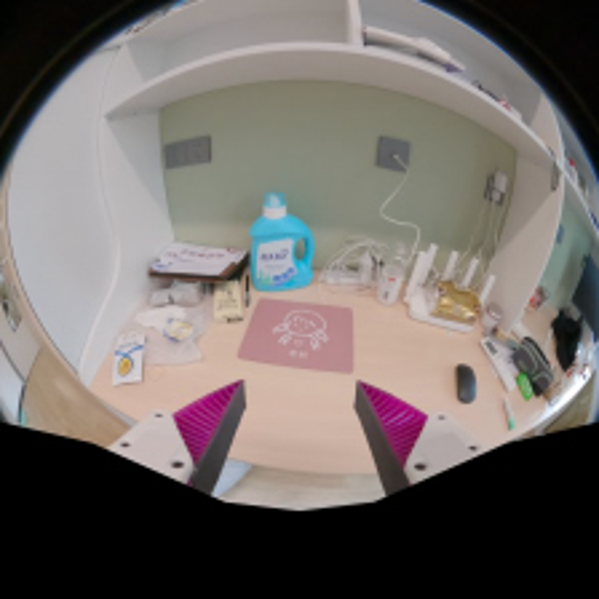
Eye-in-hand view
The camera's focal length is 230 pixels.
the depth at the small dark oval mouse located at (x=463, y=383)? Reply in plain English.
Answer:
Approximately 0.417 meters.
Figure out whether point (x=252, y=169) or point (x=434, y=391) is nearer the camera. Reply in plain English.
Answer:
Point (x=434, y=391), I think.
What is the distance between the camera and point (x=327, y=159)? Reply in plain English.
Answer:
Looks like 0.542 meters.
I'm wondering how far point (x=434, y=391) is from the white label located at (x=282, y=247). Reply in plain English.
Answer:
Around 0.516 meters, point to point.
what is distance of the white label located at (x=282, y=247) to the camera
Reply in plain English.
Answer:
I'd estimate 0.596 meters.
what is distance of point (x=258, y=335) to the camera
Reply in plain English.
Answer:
Estimated at 0.556 meters.
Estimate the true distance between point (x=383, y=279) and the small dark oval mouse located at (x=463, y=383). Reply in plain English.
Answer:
Looks like 0.350 meters.
